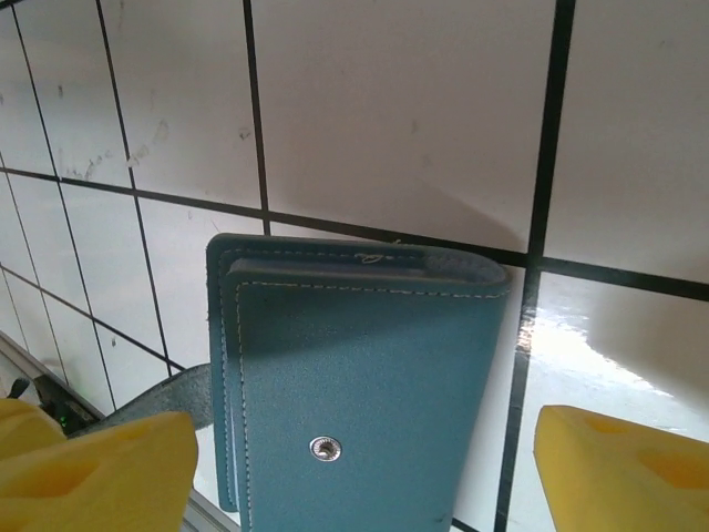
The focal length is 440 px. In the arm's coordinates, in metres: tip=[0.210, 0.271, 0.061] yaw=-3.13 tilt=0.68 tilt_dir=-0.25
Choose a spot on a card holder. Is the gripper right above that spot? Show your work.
Card holder: at (366, 378)
Where the gripper would land: (425, 380)
Error right in the picture ~ -0.013 m
Error up in the picture ~ 0.000 m
Picture right, in the arm's axes = (cos(yaw), sin(yaw)) = (cos(-3.13), sin(-3.13)) = (-1.000, -0.012)
Picture up, in the arm's axes = (-sin(yaw), cos(yaw)) = (0.012, -1.000)
Move = error right * picture right + error up * picture up = -0.013 * (-1.000, -0.012) + 0.000 * (0.012, -1.000) = (0.013, 0.000) m
Target = tip + move = (0.210, 0.271) + (0.013, 0.000) = (0.223, 0.271) m
Length of the move = sqrt(0.013**2 + 0.000**2) = 0.013 m
Lined up (within 0.02 m)? 0.013 < 0.02, so yes
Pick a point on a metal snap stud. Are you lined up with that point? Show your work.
Metal snap stud: at (324, 449)
Where the gripper would land: (425, 380)
Error right in the picture ~ -0.024 m
Error up in the picture ~ -0.025 m
Picture right, in the arm's axes = (cos(yaw), sin(yaw)) = (cos(-3.13), sin(-3.13)) = (-1.000, -0.012)
Picture up, in the arm's axes = (-sin(yaw), cos(yaw)) = (0.012, -1.000)
Move = error right * picture right + error up * picture up = -0.024 * (-1.000, -0.012) + (-0.025) * (0.012, -1.000) = (0.024, 0.025) m
Target = tip + move = (0.210, 0.271) + (0.024, 0.025) = (0.234, 0.296) m
Length of the move = sqrt(0.024**2 + 0.025**2) = 0.035 m
Lined up (within 0.02 m)? 0.035 >= 0.02, so no
